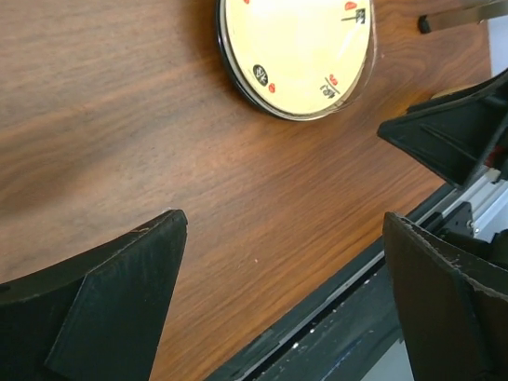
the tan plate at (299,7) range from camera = 31 cm
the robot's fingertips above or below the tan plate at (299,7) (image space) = below
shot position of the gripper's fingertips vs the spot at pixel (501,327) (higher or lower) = higher
